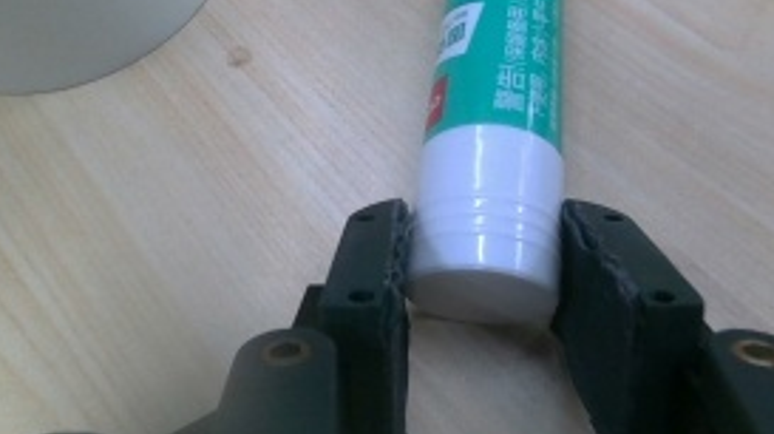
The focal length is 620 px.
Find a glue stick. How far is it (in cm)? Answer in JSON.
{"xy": [483, 276], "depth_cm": 8.6}
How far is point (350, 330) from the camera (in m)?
0.07
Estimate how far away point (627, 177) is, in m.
0.12
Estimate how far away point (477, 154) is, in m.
0.09
